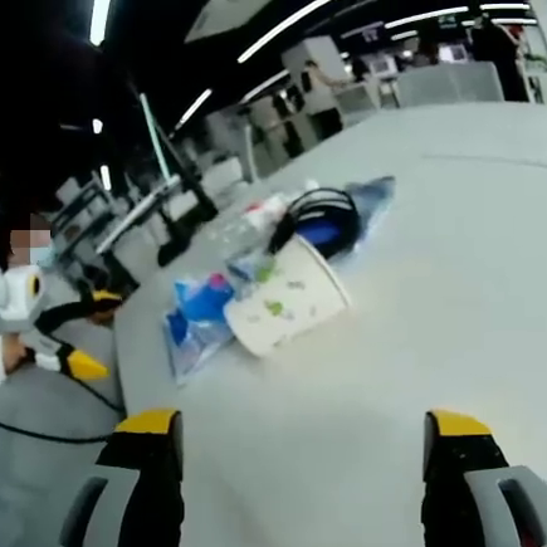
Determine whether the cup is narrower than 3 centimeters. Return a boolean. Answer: false
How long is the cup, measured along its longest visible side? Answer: Physically, the cup is about 8.2 centimeters in length.
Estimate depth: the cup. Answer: The scene depth at the cup is 17.9 centimeters.
